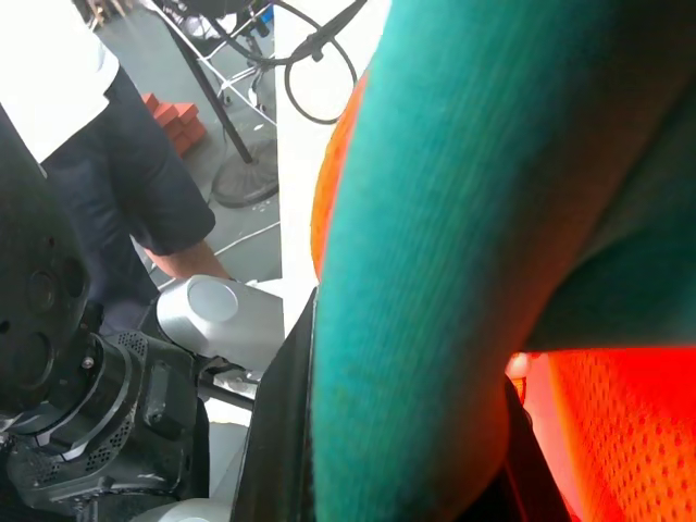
Is pixel [303, 371] more remote from the camera than pixel [148, 480]? (yes/no)

No

Estimate, in the real 3D scene, the distance from pixel [109, 418] to pixel [41, 90]. Give it in m. Reply in plain English.

The distance is about 0.465 m.

Give me the direct distance from pixel [465, 25] to pixel [148, 480]. Give it in m. Reply in plain English.

That's roughly 0.331 m.

I want the one farther from the camera, pixel [218, 345] or pixel [109, 418]. Reply in plain English.

Pixel [218, 345] is further away.

